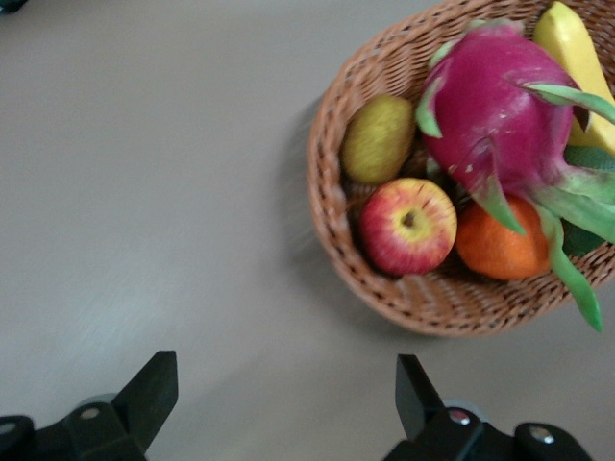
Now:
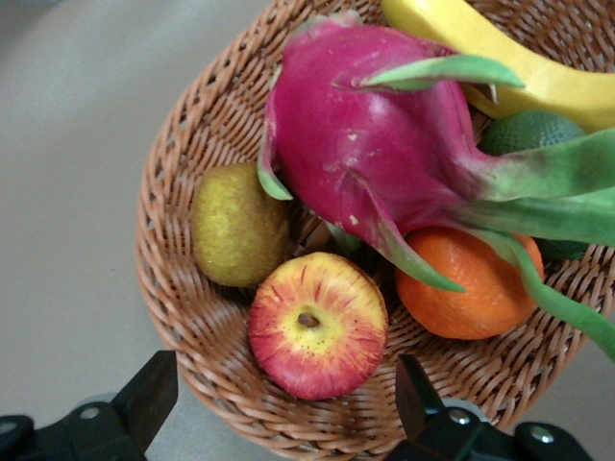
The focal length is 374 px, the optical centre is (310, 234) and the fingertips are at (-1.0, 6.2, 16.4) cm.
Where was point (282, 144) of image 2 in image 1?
[443, 99]
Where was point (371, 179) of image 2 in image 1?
[498, 147]
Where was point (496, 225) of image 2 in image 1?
[555, 207]
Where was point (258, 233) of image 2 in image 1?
[398, 151]
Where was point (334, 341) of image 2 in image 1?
[422, 238]
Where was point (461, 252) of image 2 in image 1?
[520, 217]
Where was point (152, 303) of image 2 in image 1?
[315, 166]
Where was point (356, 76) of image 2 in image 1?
[522, 78]
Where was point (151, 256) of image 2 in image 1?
[324, 136]
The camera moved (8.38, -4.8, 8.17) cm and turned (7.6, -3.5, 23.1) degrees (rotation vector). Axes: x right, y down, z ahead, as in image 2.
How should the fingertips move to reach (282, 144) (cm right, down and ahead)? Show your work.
In image 1: (443, 99)
Lens distortion: small
Without the rotation = (443, 99) rotated by (-7.6, 3.5, -23.1) degrees = (409, 106)
Disparity in x = 409 − 282 = 127 px
Pixels from centre = 409 − 310 = 99 px
Depth = (focal length × move right − pixels from centre × move ahead) ÷ disparity = (374 × 8.38 − 99 × 8.17) ÷ 127 = (3134.12 − 808.83) ÷ 127 = 2325.29 ÷ 127 = 18.3 cm
Right of the camera = (x − centre x) × depth ÷ focal length = (282 − 310) × 18.3 ÷ 374 = -1.4 cm
Down from the camera = (y − centre y) × depth ÷ focal length = (144 − 234) × 18.3 ÷ 374 = -4.4 cm
Offset = (right, down, depth) − fingertips = (-1.4, -4.4, 18.3) − (-1.0, 6.2, 16.4) = (-0.4, -10.6, 1.9) cm
If I closed now, would that point be between the fingertips? no
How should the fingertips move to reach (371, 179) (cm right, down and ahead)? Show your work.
In image 1: (498, 147)
Lens distortion: small
Without the rotation = (498, 147) rotated by (-7.6, 3.5, -23.1) degrees = (480, 125)
Disparity in x = 480 − 371 = 109 px
Pixels from centre = 480 − 310 = 170 px
Depth = (focal length × move right − pixels from centre × move ahead) ÷ disparity = (374 × 8.38 − 170 × 8.17) ÷ 109 = (3134.12 − 1388.9) ÷ 109 = 1745.22 ÷ 109 = 16.0 cm
Right of the camera = (x − centre x) × depth ÷ focal length = (371 − 310) × 16.0 ÷ 374 = 2.6 cm
Down from the camera = (y − centre y) × depth ÷ focal length = (179 − 234) × 16.0 ÷ 374 = -2.4 cm
Offset = (right, down, depth) − fingertips = (2.6, -2.4, 16.0) − (-1.0, 6.2, 16.4) = (3.6, -8.6, -0.4) cm
If I closed now, would that point be between the fingertips? no
